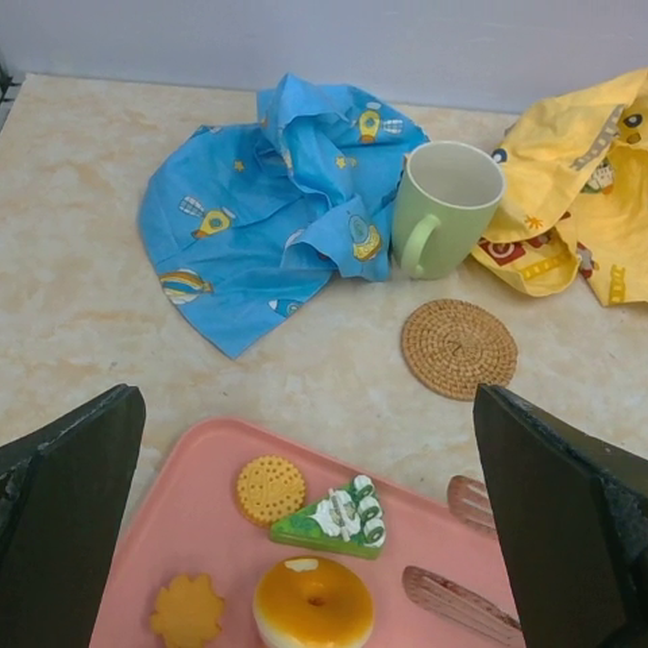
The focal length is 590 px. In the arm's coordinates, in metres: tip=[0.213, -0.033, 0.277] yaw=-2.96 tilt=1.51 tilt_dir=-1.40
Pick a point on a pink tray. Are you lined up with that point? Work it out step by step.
Pink tray: pixel (168, 547)
Where the gripper would land if lowered straight down: (267, 595)
Offset right in the picture ≈ -0.064 m
Offset up in the picture ≈ 0.035 m
Picture right, in the arm's axes = (cos(yaw), sin(yaw)) = (cos(-2.96), sin(-2.96)) = (-0.984, -0.181)
Picture up, in the arm's axes = (-sin(yaw), cos(yaw)) = (0.181, -0.984)
Move = offset right * picture right + offset up * picture up = -0.064 * (-0.984, -0.181) + 0.035 * (0.181, -0.984) = (0.069, -0.023) m
Goal = tip + move = (0.213, -0.033) + (0.069, -0.023) = (0.282, -0.056) m
Distance to move = sqrt(0.069^2 + (-0.023)^2) = 0.073 m
Lined up (within 0.02 m)? 0.073 >= 0.02, so no
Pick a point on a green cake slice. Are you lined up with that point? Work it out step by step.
Green cake slice: pixel (338, 525)
Where the gripper would land if lowered straight down: (267, 595)
Offset right in the picture ≈ 0.042 m
Offset up in the picture ≈ 0.041 m
Picture right, in the arm's axes = (cos(yaw), sin(yaw)) = (cos(-2.96), sin(-2.96)) = (-0.984, -0.181)
Picture up, in the arm's axes = (-sin(yaw), cos(yaw)) = (0.181, -0.984)
Move = offset right * picture right + offset up * picture up = 0.042 * (-0.984, -0.181) + 0.041 * (0.181, -0.984) = (-0.034, -0.048) m
Goal = tip + move = (0.213, -0.033) + (-0.034, -0.048) = (0.179, -0.081) m
Distance to move = sqrt((-0.034)^2 + (-0.048)^2) = 0.059 m
Lined up (within 0.02 m)? 0.059 >= 0.02, so no
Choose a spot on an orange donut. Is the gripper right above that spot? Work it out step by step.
Orange donut: pixel (315, 610)
Where the gripper would land if lowered straight down: (267, 595)
Offset right in the picture ≈ 0.027 m
Offset up in the picture ≈ -0.009 m
Picture right, in the arm's axes = (cos(yaw), sin(yaw)) = (cos(-2.96), sin(-2.96)) = (-0.984, -0.181)
Picture up, in the arm's axes = (-sin(yaw), cos(yaw)) = (0.181, -0.984)
Move = offset right * picture right + offset up * picture up = 0.027 * (-0.984, -0.181) + (-0.009) * (0.181, -0.984) = (-0.028, 0.004) m
Goal = tip + move = (0.213, -0.033) + (-0.028, 0.004) = (0.185, -0.029) m
Distance to move = sqrt((-0.028)^2 + 0.004^2) = 0.028 m
Lined up (within 0.02 m)? 0.028 >= 0.02, so no
